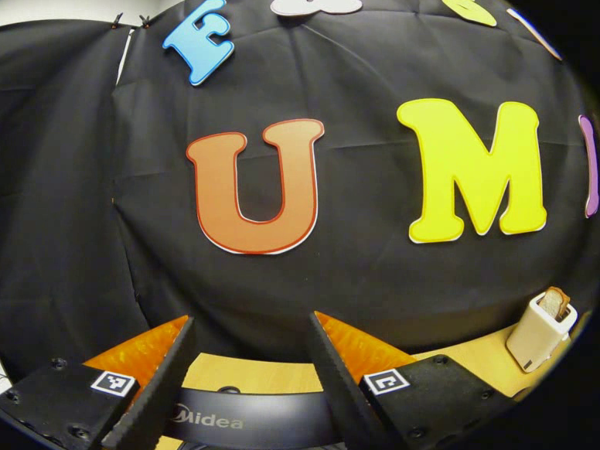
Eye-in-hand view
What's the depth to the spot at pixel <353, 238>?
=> approx. 44.0 centimetres
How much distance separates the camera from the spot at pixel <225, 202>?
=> approx. 48.0 centimetres
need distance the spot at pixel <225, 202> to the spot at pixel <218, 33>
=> approx. 52.5 centimetres
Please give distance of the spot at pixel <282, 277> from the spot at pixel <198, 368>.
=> approx. 36.9 centimetres
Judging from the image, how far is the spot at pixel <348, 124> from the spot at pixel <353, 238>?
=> approx. 23.6 centimetres
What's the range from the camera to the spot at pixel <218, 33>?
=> approx. 43.0 centimetres
